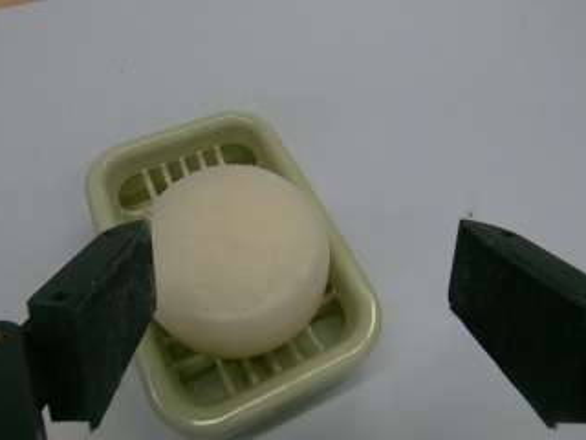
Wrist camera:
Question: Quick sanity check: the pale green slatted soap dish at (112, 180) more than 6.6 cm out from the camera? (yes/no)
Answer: yes

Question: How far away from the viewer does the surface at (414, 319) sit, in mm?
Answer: about 176 mm

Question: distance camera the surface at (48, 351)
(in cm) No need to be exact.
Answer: about 6 cm

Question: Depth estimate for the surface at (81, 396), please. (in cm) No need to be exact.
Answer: about 6 cm

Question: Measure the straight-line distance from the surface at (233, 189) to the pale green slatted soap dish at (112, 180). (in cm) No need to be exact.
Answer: about 6 cm

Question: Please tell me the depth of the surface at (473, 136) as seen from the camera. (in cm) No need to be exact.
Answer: about 23 cm

